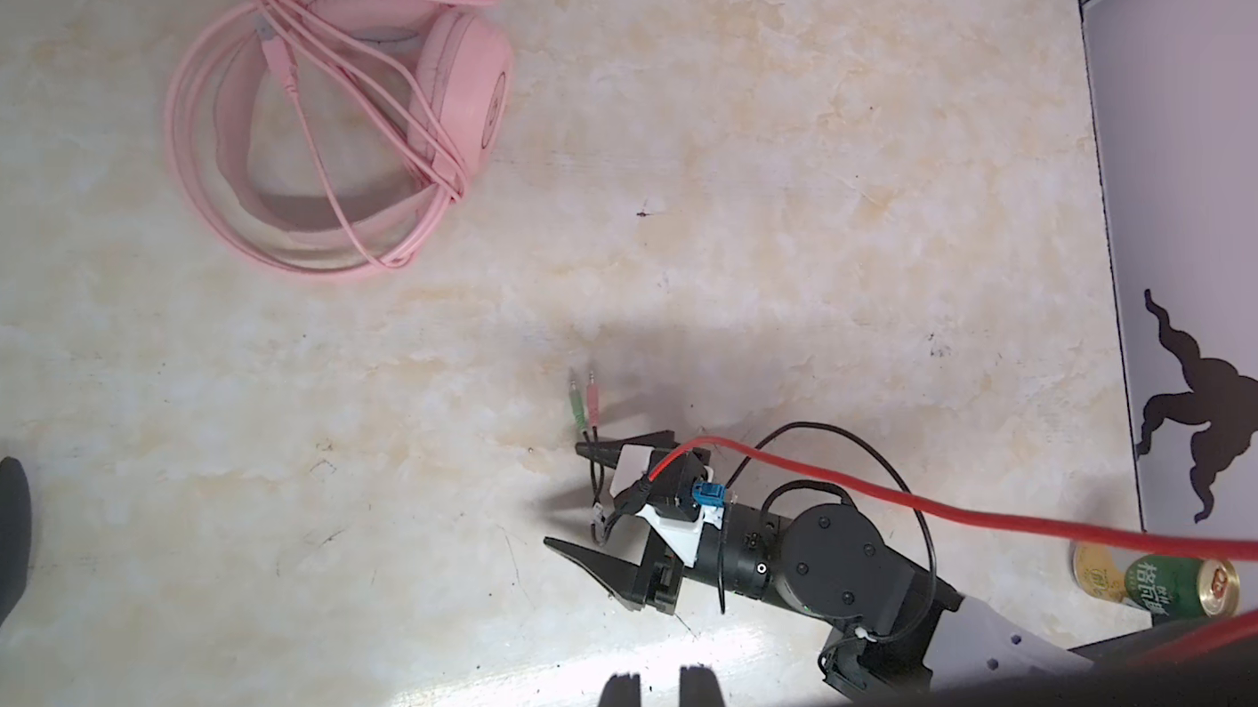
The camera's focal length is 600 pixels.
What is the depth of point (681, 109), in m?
0.533
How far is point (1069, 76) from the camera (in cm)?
70.0
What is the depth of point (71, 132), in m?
0.388
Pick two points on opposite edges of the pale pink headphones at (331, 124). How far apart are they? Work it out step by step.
Real span ≈ 23.6 cm
Edge pixels: (195, 208), (495, 25)
Span in the image = √((495 - 195)² + (208 - 25)²) = 351 px
